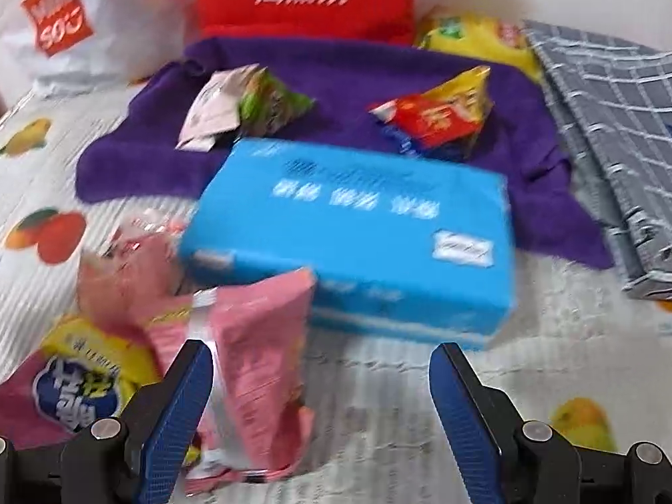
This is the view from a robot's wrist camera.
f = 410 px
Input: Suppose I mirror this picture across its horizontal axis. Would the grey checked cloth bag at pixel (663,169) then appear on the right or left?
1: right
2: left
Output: 1: right
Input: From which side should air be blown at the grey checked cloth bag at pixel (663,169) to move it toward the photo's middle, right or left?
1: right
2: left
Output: 1: right
